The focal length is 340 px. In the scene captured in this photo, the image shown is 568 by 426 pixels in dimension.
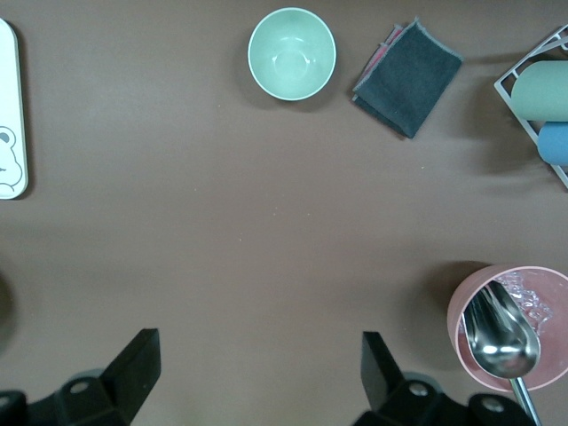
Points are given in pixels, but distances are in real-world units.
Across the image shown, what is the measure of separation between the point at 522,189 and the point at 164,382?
0.686m

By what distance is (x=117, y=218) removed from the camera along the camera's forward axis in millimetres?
550

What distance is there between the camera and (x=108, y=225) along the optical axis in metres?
0.552

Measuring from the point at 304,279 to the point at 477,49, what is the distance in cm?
44.4

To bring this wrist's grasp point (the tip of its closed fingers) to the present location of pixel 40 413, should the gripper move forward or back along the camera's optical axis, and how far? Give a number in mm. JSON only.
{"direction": "back", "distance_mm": 63}

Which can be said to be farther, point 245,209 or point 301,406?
point 301,406

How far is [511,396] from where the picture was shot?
0.590 metres

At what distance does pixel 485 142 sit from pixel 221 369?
577 mm

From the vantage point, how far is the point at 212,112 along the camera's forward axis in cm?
52.4

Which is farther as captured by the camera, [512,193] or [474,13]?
[512,193]

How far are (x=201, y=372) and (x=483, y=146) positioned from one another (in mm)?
600

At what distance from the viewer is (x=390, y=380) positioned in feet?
0.372

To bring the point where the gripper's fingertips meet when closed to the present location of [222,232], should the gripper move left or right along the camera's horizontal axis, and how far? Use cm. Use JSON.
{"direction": "left", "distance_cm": 9.2}

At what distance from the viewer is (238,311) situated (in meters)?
0.579

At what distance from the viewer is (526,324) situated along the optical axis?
0.511 m

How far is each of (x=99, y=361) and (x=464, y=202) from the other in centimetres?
67.2

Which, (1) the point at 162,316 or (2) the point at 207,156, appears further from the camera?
(1) the point at 162,316

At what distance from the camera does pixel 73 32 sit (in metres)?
0.503

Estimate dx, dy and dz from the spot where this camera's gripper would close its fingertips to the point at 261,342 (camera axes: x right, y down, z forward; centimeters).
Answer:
(-3.2, 16.0, 42.5)

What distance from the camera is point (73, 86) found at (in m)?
0.515

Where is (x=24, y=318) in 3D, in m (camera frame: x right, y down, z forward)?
(-0.443, 0.176, 0.576)

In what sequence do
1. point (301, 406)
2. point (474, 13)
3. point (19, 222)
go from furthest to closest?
point (301, 406), point (19, 222), point (474, 13)

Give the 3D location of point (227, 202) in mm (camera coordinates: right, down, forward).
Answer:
(-93, -19, 548)

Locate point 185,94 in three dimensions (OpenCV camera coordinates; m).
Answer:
(-0.154, -0.182, 0.520)

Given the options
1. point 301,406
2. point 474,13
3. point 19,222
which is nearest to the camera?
point 474,13

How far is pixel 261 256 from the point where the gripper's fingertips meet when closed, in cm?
40.1

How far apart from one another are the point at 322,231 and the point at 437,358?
308mm
